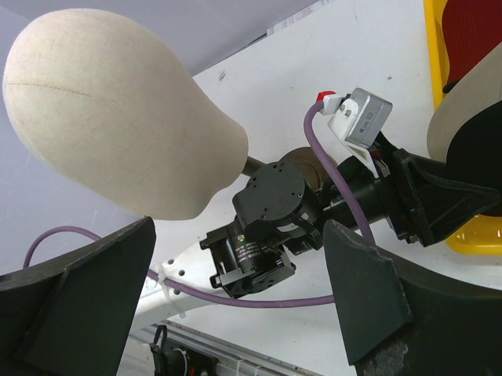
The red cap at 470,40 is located 444 mm from the end effector's fingertips.
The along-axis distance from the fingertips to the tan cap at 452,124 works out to 190 mm.
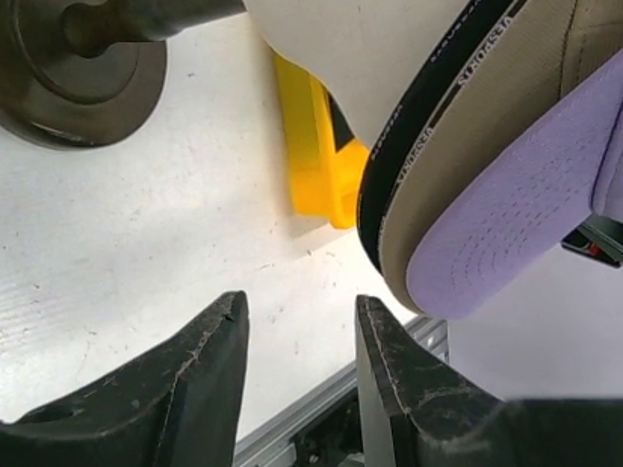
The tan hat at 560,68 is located 93 mm from the end effector's fingertips.
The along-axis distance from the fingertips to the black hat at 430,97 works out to 61 mm.
